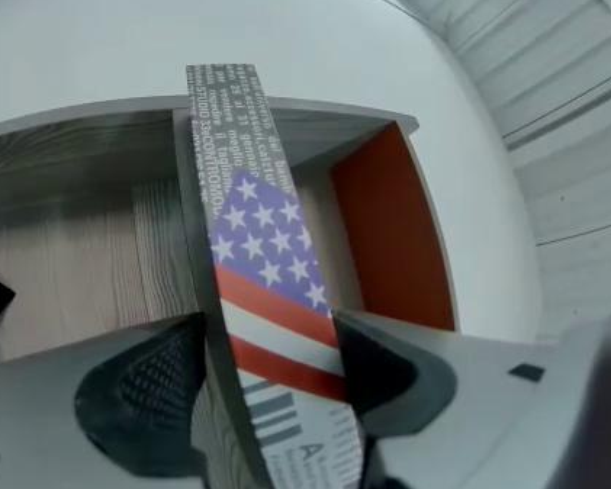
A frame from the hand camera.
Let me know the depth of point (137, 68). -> 21.1 centimeters
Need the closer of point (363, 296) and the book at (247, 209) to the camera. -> the book at (247, 209)
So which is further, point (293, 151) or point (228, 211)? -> point (293, 151)
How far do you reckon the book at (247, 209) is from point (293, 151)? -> 16.4 centimeters
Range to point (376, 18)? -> 64.4 centimeters
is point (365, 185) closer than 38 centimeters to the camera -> yes
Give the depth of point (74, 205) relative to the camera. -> 15.8 centimeters
